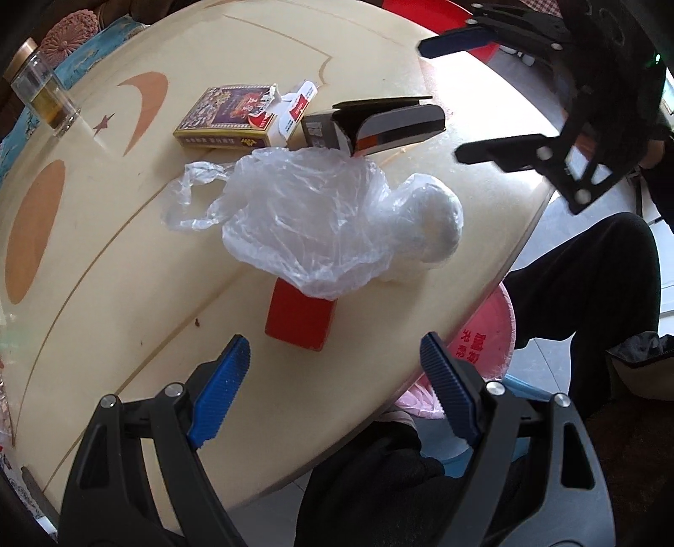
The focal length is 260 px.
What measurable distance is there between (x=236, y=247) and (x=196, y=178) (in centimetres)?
5.3

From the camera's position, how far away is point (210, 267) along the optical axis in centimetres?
15.4

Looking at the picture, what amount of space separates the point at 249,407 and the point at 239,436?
0.02m

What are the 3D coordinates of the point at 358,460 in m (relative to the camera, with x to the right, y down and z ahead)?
(0.029, 0.256, 0.281)

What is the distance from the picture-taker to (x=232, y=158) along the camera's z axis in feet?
0.56

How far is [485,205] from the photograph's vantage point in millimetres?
179

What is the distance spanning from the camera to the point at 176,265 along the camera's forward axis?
0.15 m

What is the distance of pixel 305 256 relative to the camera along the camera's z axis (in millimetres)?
97

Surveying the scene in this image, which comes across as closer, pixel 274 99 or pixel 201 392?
pixel 201 392

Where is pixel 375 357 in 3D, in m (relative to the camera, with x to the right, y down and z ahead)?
(0.023, 0.052, 0.149)

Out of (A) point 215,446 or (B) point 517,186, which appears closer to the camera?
(A) point 215,446

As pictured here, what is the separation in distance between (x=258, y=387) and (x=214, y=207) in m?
0.10

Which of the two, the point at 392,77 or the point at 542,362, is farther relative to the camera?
the point at 542,362

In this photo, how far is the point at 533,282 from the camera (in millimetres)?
444

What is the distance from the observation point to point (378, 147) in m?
0.10

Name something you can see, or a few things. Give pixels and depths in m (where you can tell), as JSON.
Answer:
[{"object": "crumpled clear plastic bag", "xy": [303, 214]}, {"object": "pink bin", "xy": [484, 341], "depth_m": 0.413}, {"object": "torn white cigarette pack", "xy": [294, 110], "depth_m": 0.152}, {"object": "open black carton", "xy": [379, 122], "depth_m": 0.093}, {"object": "red box", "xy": [301, 319], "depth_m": 0.118}, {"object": "purple card box", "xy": [227, 115], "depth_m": 0.155}]

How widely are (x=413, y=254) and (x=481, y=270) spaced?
2.81 inches

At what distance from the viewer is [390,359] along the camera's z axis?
15.0 centimetres
